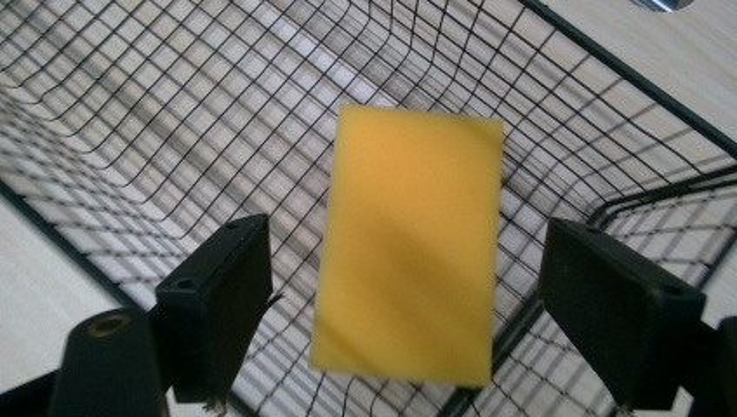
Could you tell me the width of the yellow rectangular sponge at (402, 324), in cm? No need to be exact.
Somewhere near 7 cm.
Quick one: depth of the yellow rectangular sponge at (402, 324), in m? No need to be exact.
0.14 m.
